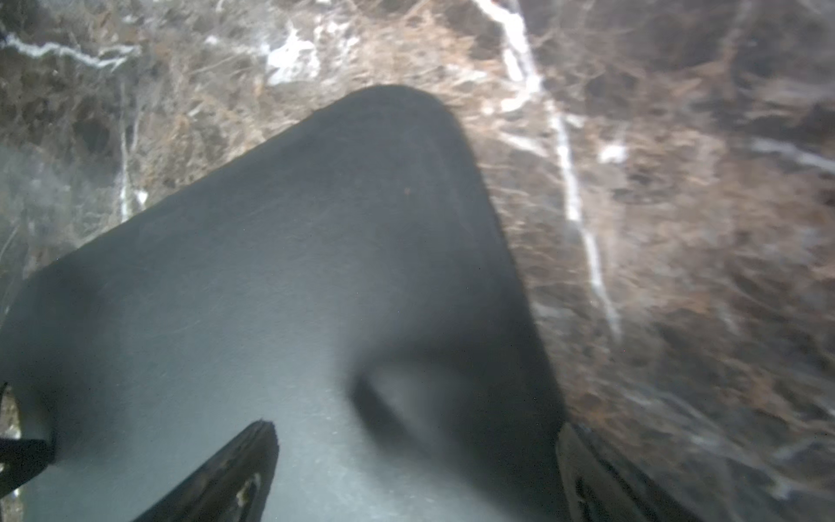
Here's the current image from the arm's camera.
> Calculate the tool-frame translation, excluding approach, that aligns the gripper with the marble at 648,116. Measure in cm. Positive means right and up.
(8.0, 8.6)
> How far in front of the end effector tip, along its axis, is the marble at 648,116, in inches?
1.9
